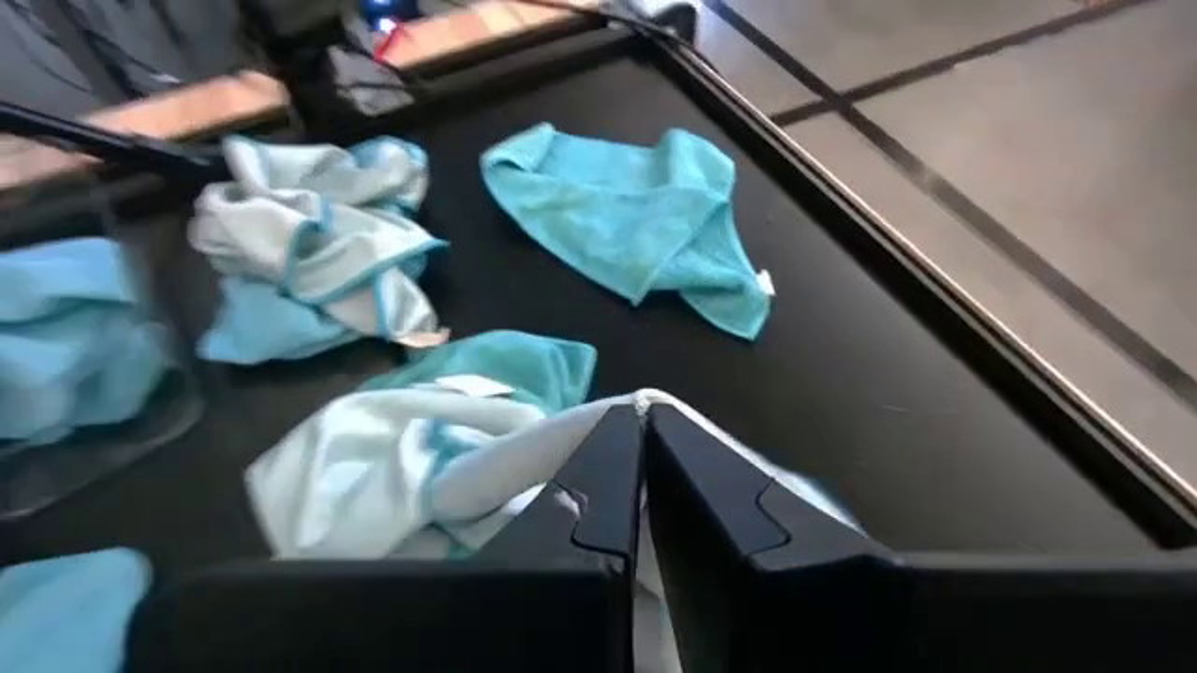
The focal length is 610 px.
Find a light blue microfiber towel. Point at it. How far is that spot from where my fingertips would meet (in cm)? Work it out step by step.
Where the fingertips would meet: pixel (654, 437), depth ≈ 10.9 cm
Light blue microfiber towel: pixel (621, 204), depth ≈ 54.4 cm
Ahead = object depth - fingertip depth = 54.4 - 10.9 = 43.5 cm
Right of the fingertips ≈ 1.3 cm
Down from the fingertips ≈ -13.3 cm
Total distance = sqrt(ahead^2 + right^2 + down^2) = sqrt(43.5^2 + 1.3^2 + (-13.3)^2) = 45.5 cm
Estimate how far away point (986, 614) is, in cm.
3.5
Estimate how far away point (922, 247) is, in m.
1.637
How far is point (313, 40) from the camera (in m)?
0.554
